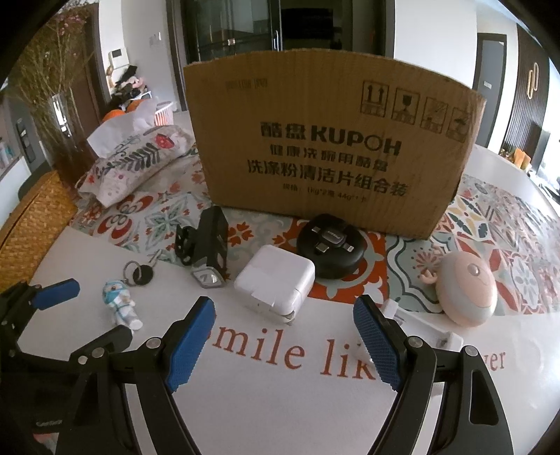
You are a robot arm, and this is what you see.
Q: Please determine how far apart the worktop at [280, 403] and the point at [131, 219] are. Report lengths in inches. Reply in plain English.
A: It's about 10.4 inches.
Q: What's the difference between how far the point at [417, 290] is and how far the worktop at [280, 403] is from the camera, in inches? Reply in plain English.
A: Depth difference is 1.8 inches.
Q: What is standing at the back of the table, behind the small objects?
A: It is a large brown cardboard box with printed writing on its side.
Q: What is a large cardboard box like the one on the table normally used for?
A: Packing and carrying goods
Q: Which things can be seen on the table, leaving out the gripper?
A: There is a cardboard box, a white cube, a round black object, a black blocky object, a round pinkish object, a white plastic-looking object, a small blue and white object, a small dark ring-like object and a patterned packet or cloth.
